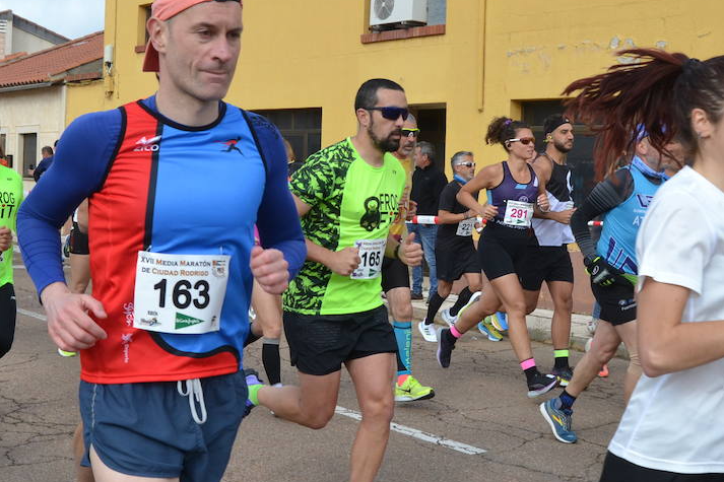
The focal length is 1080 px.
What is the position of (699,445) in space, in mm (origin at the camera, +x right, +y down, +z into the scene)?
(805, 490, 2643)

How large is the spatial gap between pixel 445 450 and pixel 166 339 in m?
3.99

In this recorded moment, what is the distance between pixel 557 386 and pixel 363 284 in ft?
11.6

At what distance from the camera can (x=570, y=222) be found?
775 cm

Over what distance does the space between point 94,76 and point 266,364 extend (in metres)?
18.6

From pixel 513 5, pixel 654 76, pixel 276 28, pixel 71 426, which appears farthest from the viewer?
pixel 276 28

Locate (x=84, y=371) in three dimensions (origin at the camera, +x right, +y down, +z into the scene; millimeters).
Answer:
(-710, 335, 2735)

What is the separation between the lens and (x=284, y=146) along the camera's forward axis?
311 centimetres

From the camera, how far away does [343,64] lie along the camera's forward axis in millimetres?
17313

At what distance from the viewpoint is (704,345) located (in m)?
2.55

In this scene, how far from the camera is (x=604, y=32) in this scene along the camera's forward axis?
13.5m

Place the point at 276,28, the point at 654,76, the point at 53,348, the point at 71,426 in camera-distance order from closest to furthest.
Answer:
the point at 654,76, the point at 71,426, the point at 53,348, the point at 276,28

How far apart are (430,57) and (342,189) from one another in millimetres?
11259

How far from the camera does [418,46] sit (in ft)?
52.7

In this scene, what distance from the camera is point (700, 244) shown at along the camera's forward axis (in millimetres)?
2574

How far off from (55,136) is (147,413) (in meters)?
25.2

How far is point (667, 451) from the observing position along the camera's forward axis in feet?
8.73

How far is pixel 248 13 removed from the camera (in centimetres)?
1927

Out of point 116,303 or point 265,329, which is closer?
point 116,303

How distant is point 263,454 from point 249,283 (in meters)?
3.46

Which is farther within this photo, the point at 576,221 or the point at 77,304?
the point at 576,221

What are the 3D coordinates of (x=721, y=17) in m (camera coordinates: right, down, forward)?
(4.07, -2.54, 12.33)

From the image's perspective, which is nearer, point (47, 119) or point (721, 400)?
point (721, 400)
